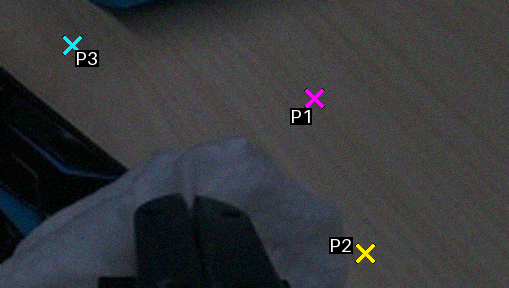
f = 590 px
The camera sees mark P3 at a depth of 8.9 inches.
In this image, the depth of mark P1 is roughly 9.4 inches.
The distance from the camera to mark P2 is 8.1 inches.
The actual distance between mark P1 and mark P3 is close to 3.8 inches.
